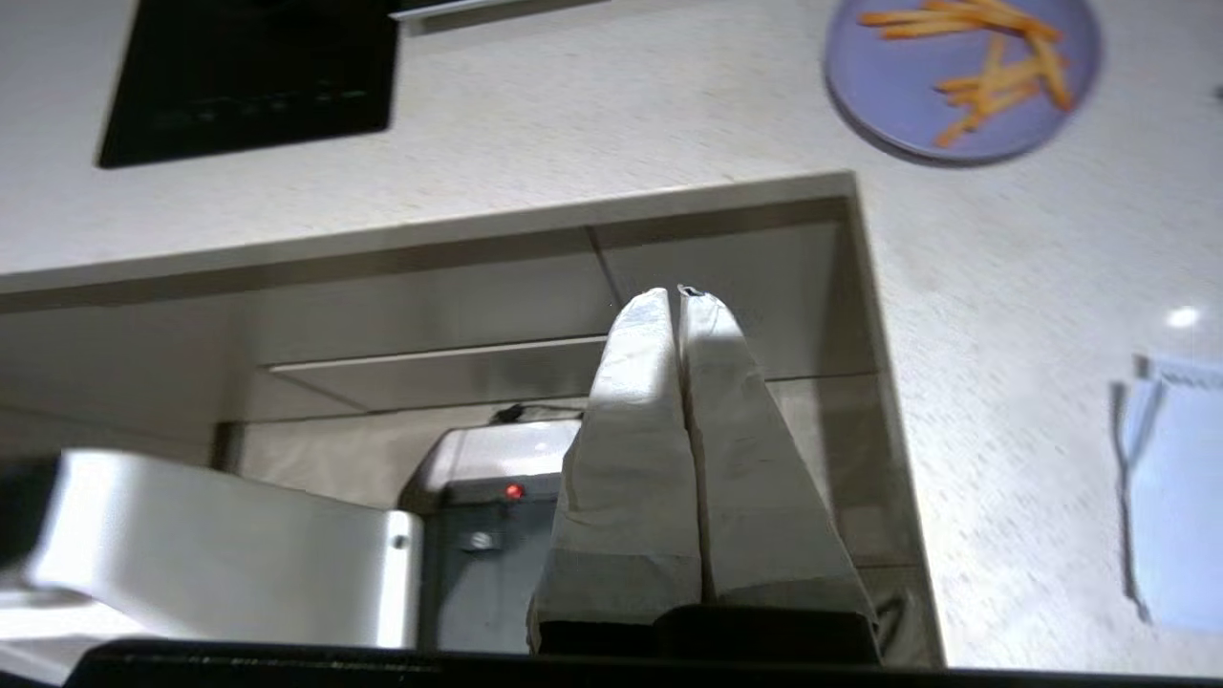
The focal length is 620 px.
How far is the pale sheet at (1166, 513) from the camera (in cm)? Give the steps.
True span ≈ 16.3 cm
Endpoints: (1166, 357), (1166, 625)
Span in the image = 625 − 357 = 268 px
Distance = focal length × true span / span in the image = 620 × 16.3 / 268 = 37.7 cm
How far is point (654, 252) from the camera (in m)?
0.612
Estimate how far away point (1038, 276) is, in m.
0.426
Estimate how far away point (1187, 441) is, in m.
0.378
